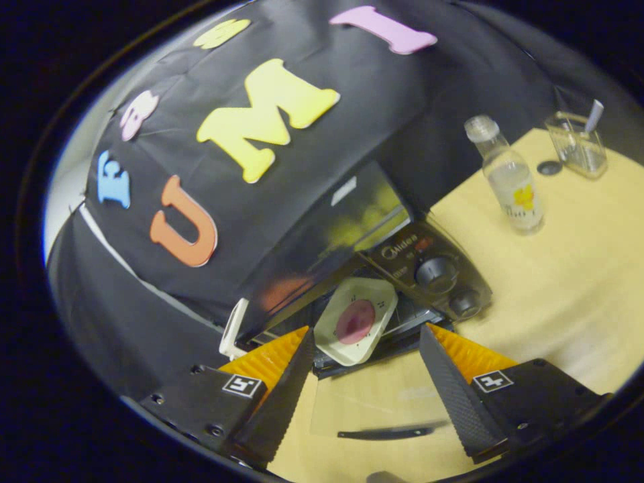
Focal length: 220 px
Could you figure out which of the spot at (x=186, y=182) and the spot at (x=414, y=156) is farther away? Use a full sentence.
Between the spot at (x=414, y=156) and the spot at (x=186, y=182), the one that lies farther from the camera is the spot at (x=186, y=182).
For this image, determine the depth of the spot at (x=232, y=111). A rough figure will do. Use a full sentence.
The distance between the lens and the spot at (x=232, y=111) is 409 mm.
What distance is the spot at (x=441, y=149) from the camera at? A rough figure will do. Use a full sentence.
Relative to the camera, the spot at (x=441, y=149) sits at a depth of 384 mm.
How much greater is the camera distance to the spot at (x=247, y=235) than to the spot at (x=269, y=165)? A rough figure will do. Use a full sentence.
The front-to-back separation from the spot at (x=269, y=165) back to the spot at (x=247, y=235) is 98 mm.
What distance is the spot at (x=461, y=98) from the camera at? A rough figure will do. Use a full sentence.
In camera coordinates, the spot at (x=461, y=98) has a depth of 307 mm.
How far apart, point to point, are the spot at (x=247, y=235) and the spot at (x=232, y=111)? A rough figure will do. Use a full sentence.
A straight line from the spot at (x=247, y=235) to the spot at (x=232, y=111) would be 372 mm long.
